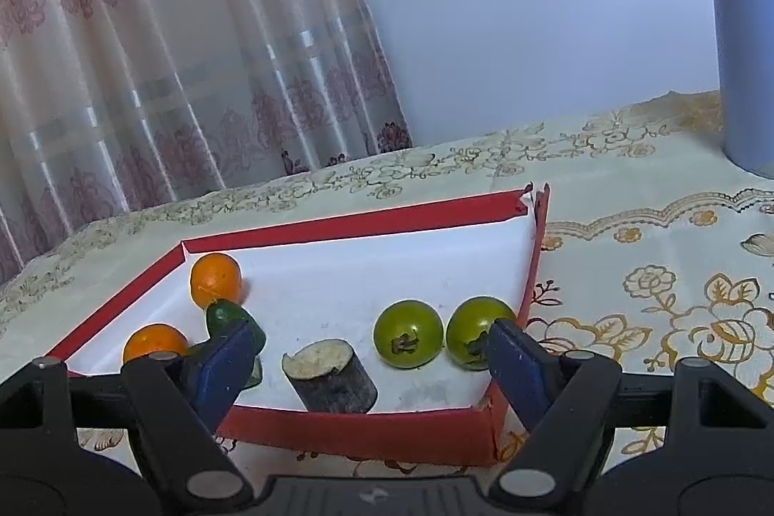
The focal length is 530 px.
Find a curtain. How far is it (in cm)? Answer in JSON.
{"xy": [57, 12], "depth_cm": 80.7}
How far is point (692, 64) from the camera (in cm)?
83.4
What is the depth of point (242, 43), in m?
1.11
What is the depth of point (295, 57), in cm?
122.5
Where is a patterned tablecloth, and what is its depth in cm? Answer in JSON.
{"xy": [733, 297], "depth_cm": 21.7}
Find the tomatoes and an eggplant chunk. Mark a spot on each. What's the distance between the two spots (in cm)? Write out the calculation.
Tomatoes: at (407, 334), depth ≈ 24.5 cm
Eggplant chunk: at (331, 378), depth ≈ 22.4 cm
Gap in the image plane ≈ 3.8 cm
Depth gap = 24.5 - 22.4 = 2.1 cm
Total distance = sqrt(gap in the image plane^2 + depth gap^2) = sqrt(3.8^2 + 2.1^2) = 4.3 cm
